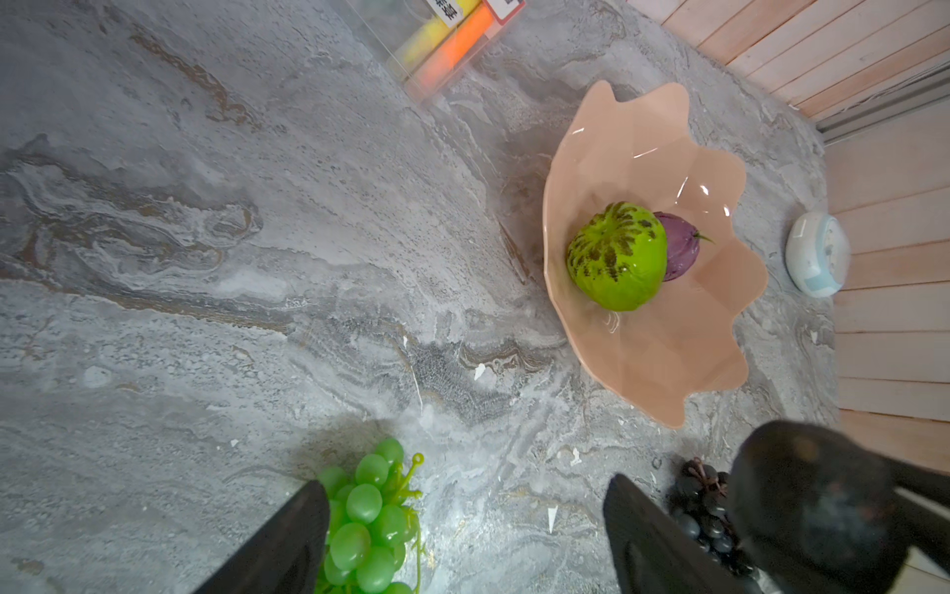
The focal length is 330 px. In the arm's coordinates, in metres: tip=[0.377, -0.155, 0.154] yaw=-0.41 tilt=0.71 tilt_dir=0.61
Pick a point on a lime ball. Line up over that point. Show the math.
Lime ball: pixel (618, 248)
Spot straight below the gripper: (373, 414)
Gap right in the picture ≈ 0.153 m
Gap up in the picture ≈ 0.106 m
Picture right, in the arm's axes = (cos(yaw), sin(yaw)) = (cos(-0.41), sin(-0.41)) = (0.917, -0.399)
Picture up, in the arm's axes = (-sin(yaw), cos(yaw)) = (0.399, 0.917)
Move = gap right * picture right + gap up * picture up = 0.153 * (0.917, -0.399) + 0.106 * (0.399, 0.917) = (0.183, 0.036) m
Goal = tip + move = (0.377, -0.155) + (0.183, 0.036) = (0.560, -0.119) m
Distance to move = sqrt(0.183^2 + 0.036^2) = 0.187 m
Lined up already (within 0.02 m)? 0.187 >= 0.02, so no
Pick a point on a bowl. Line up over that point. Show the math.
Bowl: pixel (661, 351)
Spot straight below the gripper: (373, 414)
Gap right in the picture ≈ 0.248 m
Gap up in the picture ≈ 0.038 m
Picture right, in the arm's axes = (cos(yaw), sin(yaw)) = (cos(-0.41), sin(-0.41)) = (0.917, -0.399)
Picture up, in the arm's axes = (-sin(yaw), cos(yaw)) = (0.399, 0.917)
Move = gap right * picture right + gap up * picture up = 0.248 * (0.917, -0.399) + 0.038 * (0.399, 0.917) = (0.243, -0.064) m
Goal = tip + move = (0.377, -0.155) + (0.243, -0.064) = (0.620, -0.219) m
Distance to move = sqrt(0.243^2 + (-0.064)^2) = 0.251 m
Lined up already (within 0.02 m)? 0.251 >= 0.02, so no
